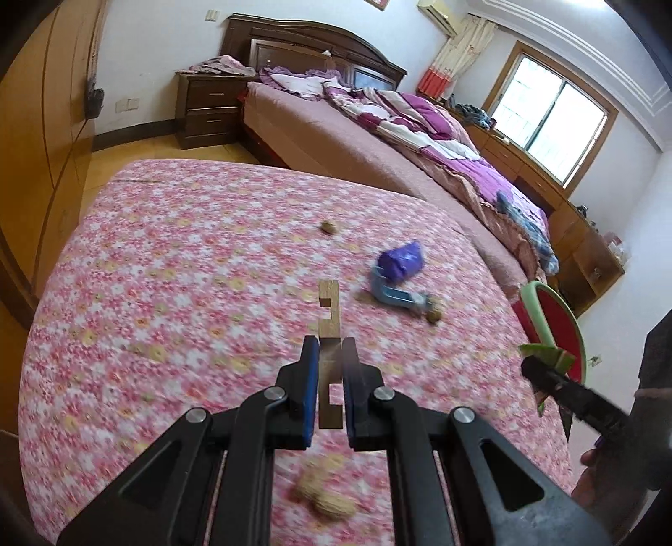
between the pink flowered cloth at pixel (167, 261) and the peanut at pixel (325, 497) which is further from camera pink flowered cloth
How much more depth does the spot at pixel (547, 232) have than the notched wooden strip at pixel (330, 327) in cm? Number only. 104.5
What's the distance from my viewpoint to the spot at pixel (305, 460) in cm? Number only. 13.1
Depth of the spot at pixel (476, 248) from the viewer in cm? Number only. 71.6
At what distance from the camera does the spot at pixel (242, 258) appear in cm? Number only. 22.0
10 cm — is the spot at pixel (266, 204) closer than that to the camera? (yes/no) no
What distance is the spot at pixel (252, 346) from the camera at in cm? Number only. 17.2
